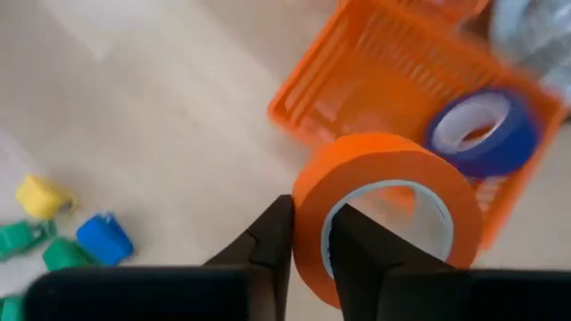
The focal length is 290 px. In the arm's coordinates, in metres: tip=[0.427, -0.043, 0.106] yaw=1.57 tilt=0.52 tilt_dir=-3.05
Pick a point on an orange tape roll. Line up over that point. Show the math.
Orange tape roll: at (385, 214)
Spot straight below the gripper: (311, 209)
Gap right in the image ≈ 0.062 m
Gap up in the image ≈ -0.005 m
Image right, in the arm's axes = (cos(yaw), sin(yaw)) = (cos(1.57), sin(1.57)) = (0.001, 1.000)
Image up, in the arm's axes = (-sin(yaw), cos(yaw)) = (-1.000, 0.001)
Move = gap right × image right + gap up × image up = 0.062 × (0.001, 1.000) + (-0.005) × (-1.000, 0.001) = (0.005, 0.062) m
Target = tip + move = (0.427, -0.043) + (0.005, 0.062) = (0.432, 0.019) m
Distance to move = √(0.005² + 0.062²) = 0.062 m
Lined up to begin with (within 0.02 m)? 0.062 ≥ 0.02, so no
